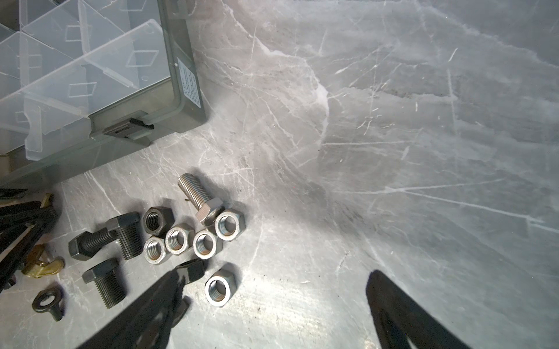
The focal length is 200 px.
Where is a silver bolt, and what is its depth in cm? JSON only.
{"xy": [200, 197], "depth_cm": 17.3}
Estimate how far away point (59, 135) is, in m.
0.195
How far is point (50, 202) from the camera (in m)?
0.235
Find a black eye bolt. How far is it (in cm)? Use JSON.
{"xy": [48, 298], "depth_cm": 21.9}
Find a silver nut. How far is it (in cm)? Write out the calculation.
Location: (220, 287)
Opposite edges: (209, 278), (231, 296)
Size in the image = √((231 - 209)² + (296 - 278)²) = 28 px
Actual size ≈ 2.3 cm
Depth = focal length · actual size / size in the image = 200 · 2.3 / 28 = 16.4 cm
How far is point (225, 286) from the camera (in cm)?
17.5
